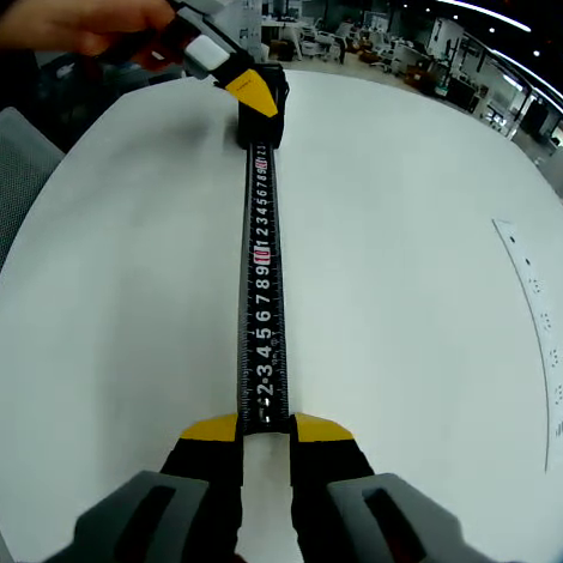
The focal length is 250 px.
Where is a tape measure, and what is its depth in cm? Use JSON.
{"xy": [264, 410], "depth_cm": 11.0}
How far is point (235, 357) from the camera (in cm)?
14.3
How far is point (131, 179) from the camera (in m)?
0.210
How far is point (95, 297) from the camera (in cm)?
15.5
